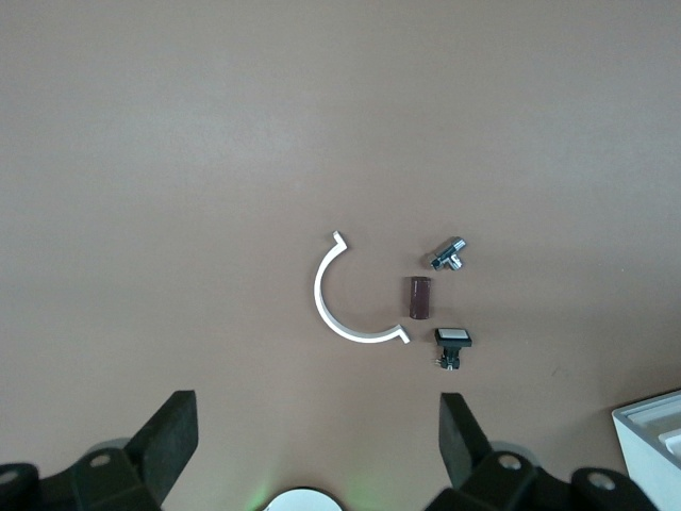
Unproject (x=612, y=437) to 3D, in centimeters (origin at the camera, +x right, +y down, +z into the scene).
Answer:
(43.9, 28.9, 66.8)

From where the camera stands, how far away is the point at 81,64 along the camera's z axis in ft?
1.946

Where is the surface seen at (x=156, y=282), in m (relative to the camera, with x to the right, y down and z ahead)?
(-0.295, 0.036, 0.649)

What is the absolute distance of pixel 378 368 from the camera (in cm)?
66.1

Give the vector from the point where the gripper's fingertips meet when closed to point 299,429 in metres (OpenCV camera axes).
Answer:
(-0.064, 0.220, 0.521)

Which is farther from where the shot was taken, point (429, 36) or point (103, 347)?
point (103, 347)

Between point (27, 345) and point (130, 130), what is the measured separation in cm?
39.8

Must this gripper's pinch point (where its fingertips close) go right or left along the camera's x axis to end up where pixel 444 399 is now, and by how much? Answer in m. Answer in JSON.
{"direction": "right", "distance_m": 0.045}

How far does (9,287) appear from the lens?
2.160 ft

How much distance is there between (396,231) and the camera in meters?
0.621

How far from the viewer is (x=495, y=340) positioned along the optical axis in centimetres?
64.6

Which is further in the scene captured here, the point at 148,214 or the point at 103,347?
the point at 103,347

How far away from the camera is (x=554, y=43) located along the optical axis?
566mm

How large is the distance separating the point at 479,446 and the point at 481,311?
553 mm

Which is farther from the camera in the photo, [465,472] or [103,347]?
[103,347]

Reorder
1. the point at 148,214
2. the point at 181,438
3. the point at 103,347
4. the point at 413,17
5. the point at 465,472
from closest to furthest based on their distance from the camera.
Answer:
the point at 465,472 < the point at 181,438 < the point at 413,17 < the point at 148,214 < the point at 103,347

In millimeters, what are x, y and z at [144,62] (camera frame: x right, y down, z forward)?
(-288, -285, 589)

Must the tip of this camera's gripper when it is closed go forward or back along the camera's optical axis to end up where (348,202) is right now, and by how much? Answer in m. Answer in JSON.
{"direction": "forward", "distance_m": 0.451}

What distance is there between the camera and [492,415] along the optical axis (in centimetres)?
66.9

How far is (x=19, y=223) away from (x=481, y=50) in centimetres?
74.0

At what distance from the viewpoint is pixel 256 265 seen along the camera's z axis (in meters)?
0.638

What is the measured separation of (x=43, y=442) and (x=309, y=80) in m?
0.749

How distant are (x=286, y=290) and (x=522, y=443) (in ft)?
1.520

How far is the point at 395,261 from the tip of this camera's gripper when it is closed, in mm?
477

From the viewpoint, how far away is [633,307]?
62.9cm

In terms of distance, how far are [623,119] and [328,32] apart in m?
0.435

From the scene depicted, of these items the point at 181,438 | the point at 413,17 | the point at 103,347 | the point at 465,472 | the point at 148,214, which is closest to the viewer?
the point at 465,472
